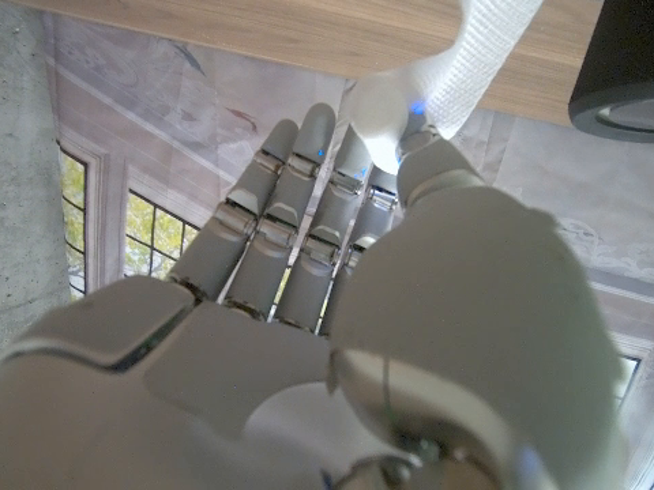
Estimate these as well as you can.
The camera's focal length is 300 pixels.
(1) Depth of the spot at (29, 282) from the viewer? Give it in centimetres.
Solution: 60.7 cm
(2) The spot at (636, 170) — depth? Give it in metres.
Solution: 0.508 m
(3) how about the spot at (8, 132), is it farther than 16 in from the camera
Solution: Yes
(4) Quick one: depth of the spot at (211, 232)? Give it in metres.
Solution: 0.100 m
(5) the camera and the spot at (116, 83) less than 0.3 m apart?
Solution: No
